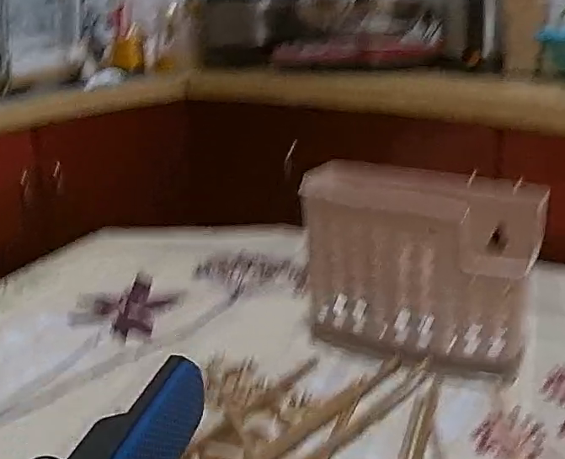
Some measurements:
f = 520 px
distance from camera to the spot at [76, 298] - 22.3 in.
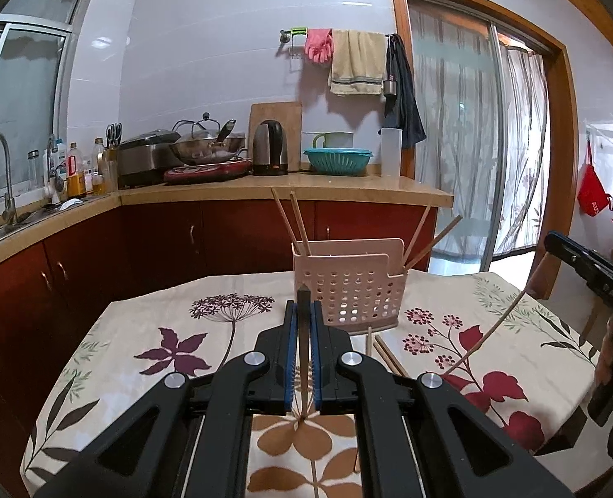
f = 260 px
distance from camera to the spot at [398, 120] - 39.7 in.
